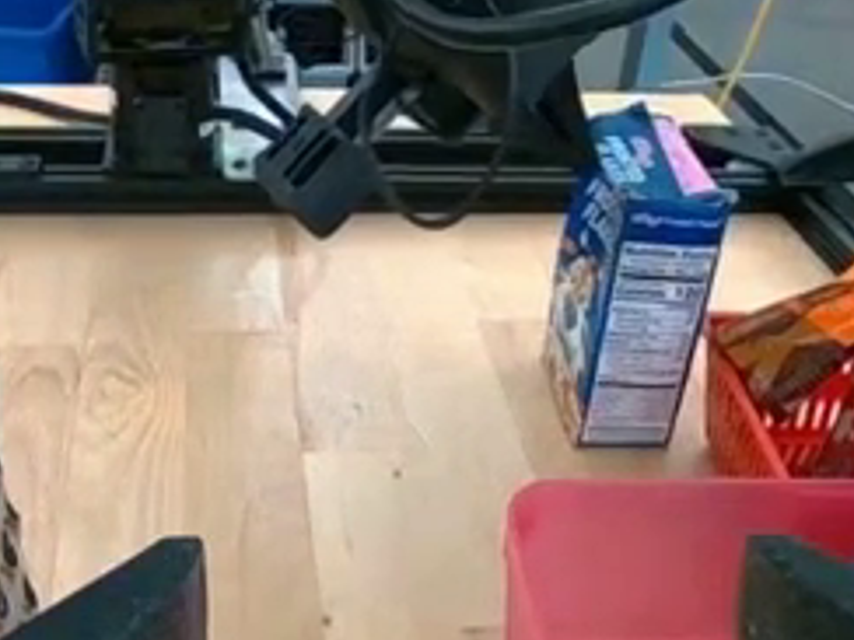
Give an estimate of the overall length of the blue carton near (645, 225). Use centimetres. 13.0
Taking depth into account, what's the distance between the blue carton near (645, 225) and the red tray near (621, 543)? Use centimetres. 12.1
How far does the camera sit from the blue carton near (645, 225)? Use centimetres. 41.0
